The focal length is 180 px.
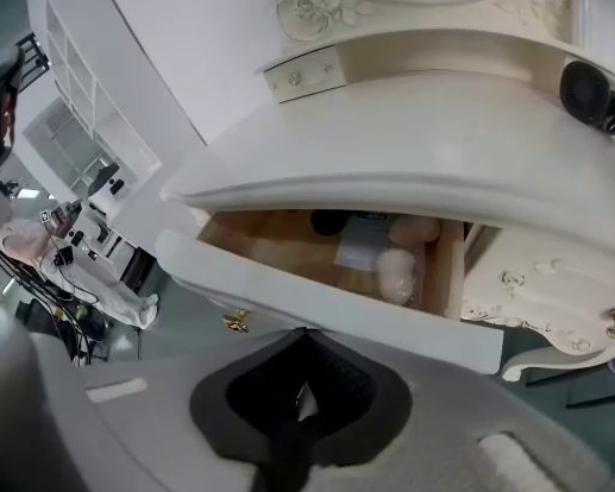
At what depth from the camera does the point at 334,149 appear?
0.420 feet

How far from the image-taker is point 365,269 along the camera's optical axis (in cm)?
21.0

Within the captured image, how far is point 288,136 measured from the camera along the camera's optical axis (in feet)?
0.601

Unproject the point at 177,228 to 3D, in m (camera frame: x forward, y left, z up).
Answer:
(0.759, 0.629, 0.082)

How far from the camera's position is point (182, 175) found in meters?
0.275

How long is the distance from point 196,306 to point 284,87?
1328 millimetres

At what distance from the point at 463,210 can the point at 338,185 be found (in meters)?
0.072

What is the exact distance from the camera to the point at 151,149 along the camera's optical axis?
0.567 meters

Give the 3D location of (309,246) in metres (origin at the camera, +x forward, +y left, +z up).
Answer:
(0.260, -0.003, -0.001)

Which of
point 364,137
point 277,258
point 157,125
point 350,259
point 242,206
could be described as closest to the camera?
point 364,137

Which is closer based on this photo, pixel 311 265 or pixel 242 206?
pixel 242 206

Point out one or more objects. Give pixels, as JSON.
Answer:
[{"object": "drawer", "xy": [330, 298]}, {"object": "gold handle", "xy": [236, 322]}]

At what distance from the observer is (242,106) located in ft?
1.725

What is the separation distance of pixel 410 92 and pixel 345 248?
0.227 metres

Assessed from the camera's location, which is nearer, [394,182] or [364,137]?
[394,182]

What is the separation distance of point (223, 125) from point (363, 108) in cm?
72.4

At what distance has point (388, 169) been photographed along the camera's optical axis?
93 millimetres

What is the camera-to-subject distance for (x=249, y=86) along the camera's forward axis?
0.447 meters
